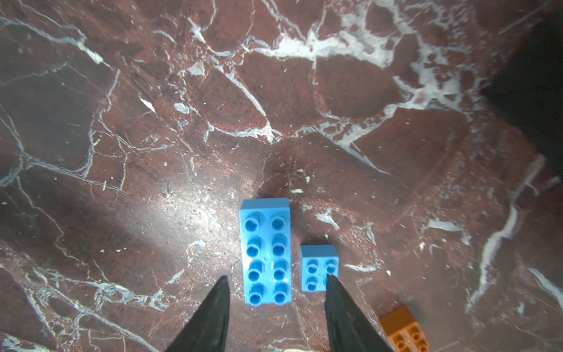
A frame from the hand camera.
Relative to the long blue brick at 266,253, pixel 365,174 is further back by 5.3 cm.
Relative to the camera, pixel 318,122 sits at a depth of 16.9 cm.
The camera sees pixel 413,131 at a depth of 17.3 cm.
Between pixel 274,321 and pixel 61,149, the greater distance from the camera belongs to pixel 274,321.
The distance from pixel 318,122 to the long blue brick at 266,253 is 10.7 cm.
